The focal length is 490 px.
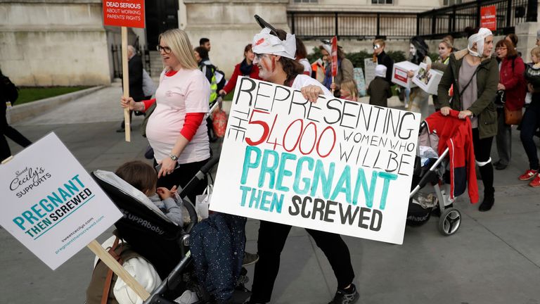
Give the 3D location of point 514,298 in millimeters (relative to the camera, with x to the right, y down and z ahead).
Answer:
(1710, 1026, 3412)

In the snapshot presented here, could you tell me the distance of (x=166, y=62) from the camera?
3.60m

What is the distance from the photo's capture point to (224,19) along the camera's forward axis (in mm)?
17078

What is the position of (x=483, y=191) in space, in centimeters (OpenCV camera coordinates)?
(250, 46, 571)

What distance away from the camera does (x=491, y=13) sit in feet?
32.4

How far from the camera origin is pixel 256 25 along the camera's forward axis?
17.0 meters

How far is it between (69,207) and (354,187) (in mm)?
1567

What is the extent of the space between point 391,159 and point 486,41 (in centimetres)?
236

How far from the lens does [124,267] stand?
251 centimetres

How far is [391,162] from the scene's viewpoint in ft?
9.59

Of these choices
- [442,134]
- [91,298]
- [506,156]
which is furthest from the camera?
[506,156]

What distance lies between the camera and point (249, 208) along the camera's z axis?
2.76 metres

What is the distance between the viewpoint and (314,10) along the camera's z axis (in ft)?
65.3

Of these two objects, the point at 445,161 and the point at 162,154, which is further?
the point at 445,161

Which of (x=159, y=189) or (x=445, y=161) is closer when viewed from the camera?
(x=159, y=189)

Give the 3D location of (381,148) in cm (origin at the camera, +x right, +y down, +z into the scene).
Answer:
(67, -2, 293)

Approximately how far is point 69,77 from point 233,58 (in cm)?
599

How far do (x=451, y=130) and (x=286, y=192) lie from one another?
227 cm

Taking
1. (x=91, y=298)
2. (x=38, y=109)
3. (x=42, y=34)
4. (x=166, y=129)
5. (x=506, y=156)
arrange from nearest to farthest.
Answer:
(x=91, y=298), (x=166, y=129), (x=506, y=156), (x=38, y=109), (x=42, y=34)

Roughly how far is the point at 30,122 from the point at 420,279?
1064 cm

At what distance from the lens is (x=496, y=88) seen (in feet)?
15.3

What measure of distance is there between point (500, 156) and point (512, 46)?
146 cm
